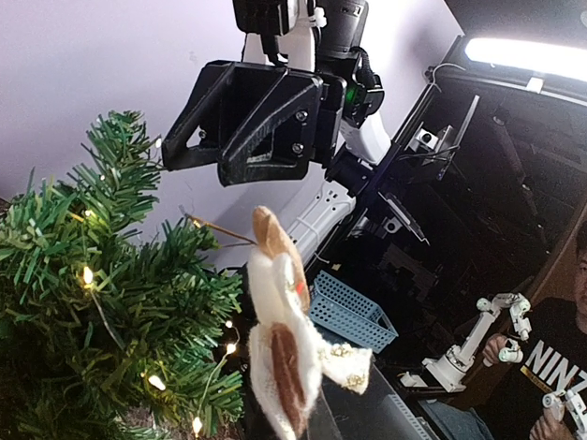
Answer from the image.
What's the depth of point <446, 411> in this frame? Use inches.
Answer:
~31.3 inches
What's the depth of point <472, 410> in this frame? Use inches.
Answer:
~33.6 inches
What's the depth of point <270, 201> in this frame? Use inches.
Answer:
~28.7 inches
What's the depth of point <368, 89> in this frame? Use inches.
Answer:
~11.3 inches
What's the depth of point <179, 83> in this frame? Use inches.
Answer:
~21.3 inches
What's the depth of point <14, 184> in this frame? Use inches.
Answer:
~18.5 inches
